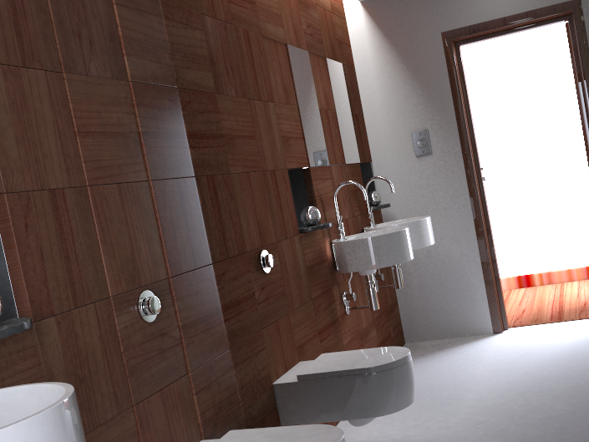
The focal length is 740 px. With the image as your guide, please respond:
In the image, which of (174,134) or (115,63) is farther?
(174,134)

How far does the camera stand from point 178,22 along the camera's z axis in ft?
8.66

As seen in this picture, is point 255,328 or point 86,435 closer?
point 86,435

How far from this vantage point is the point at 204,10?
8.53 feet

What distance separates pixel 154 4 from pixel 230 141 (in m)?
0.54

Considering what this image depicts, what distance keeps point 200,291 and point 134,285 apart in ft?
1.23

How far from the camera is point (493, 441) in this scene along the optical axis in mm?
2386

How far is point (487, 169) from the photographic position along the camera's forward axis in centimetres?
231

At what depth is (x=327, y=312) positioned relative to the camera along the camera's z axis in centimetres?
255

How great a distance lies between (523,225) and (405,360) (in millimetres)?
599

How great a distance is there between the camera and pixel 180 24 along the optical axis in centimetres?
264

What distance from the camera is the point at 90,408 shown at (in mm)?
1965

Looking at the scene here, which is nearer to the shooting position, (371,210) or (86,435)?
(86,435)

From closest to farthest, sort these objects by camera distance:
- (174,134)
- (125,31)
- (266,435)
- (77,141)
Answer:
(77,141) → (266,435) → (125,31) → (174,134)

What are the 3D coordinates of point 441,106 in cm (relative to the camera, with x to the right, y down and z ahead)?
(47, -36, 234)

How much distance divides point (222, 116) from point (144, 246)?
0.58 m

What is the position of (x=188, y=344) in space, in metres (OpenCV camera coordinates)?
(-0.35, 0.40, 2.44)

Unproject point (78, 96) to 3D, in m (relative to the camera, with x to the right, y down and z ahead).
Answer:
(-0.61, -0.35, 2.14)

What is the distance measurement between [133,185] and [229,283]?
55 cm

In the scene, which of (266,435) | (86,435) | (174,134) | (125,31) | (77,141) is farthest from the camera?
(174,134)

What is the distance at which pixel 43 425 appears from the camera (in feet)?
4.00

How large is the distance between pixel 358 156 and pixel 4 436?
155 cm

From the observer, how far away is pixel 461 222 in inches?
92.7
